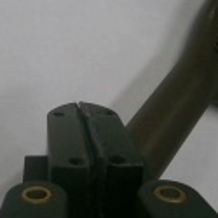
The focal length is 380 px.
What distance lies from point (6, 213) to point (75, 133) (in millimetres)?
30

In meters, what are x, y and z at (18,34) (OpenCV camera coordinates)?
(-0.033, -0.027, 0.135)

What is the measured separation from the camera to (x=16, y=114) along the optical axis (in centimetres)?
12.3

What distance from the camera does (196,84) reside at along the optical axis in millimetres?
154

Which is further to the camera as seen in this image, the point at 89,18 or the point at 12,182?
the point at 89,18

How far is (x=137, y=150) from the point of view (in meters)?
0.083

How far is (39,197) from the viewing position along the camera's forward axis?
7.2cm

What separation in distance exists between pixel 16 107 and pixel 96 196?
0.056 meters

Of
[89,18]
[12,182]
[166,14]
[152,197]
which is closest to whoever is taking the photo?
[152,197]

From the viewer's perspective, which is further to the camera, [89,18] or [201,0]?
[201,0]

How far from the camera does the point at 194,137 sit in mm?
157

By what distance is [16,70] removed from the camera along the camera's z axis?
129 mm

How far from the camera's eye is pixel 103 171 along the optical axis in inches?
3.01

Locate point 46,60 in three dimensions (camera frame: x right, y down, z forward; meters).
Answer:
(-0.023, -0.018, 0.137)

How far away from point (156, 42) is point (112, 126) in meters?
0.083

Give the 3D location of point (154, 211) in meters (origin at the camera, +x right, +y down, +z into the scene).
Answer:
(0.008, 0.019, 0.070)

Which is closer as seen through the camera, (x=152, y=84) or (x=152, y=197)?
(x=152, y=197)

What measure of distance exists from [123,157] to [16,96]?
0.059m

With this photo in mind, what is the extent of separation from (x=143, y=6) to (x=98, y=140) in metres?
0.102

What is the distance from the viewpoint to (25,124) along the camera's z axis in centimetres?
12.4

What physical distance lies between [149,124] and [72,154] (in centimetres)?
4.8

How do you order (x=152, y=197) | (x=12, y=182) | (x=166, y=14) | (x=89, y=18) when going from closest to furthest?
(x=152, y=197) → (x=12, y=182) → (x=89, y=18) → (x=166, y=14)

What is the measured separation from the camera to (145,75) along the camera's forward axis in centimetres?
15.7
